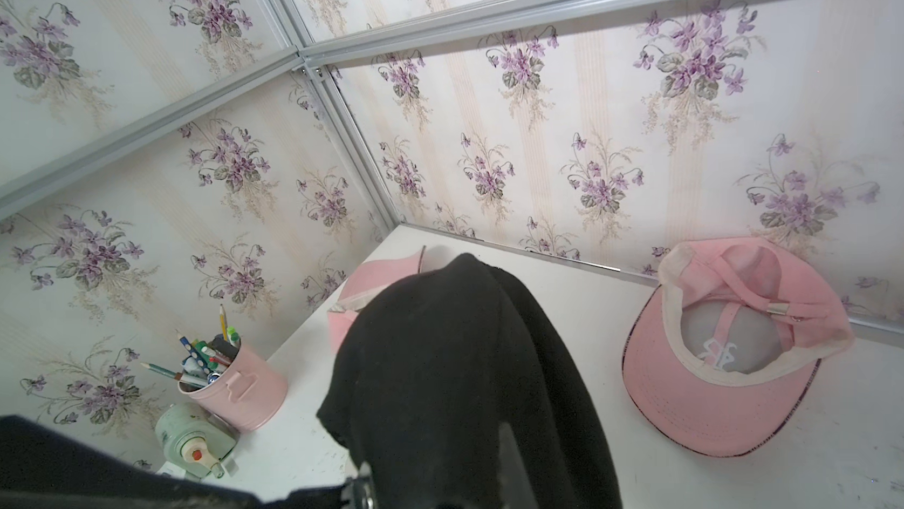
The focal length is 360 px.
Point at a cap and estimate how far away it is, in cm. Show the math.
Position in the image: (741, 321)
Edges: (653, 424), (795, 256)
Apparent span = √((795 - 653)² + (424 - 256)²) = 220 px
Actual span ≈ 26.5 cm
Depth = focal length × actual span / apparent span = 360 × 26.5 / 220 = 43.4 cm
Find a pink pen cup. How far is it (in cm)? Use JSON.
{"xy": [245, 395], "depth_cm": 54.1}
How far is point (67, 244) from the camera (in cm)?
50.6
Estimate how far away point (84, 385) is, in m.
0.54
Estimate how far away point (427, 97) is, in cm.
64.0
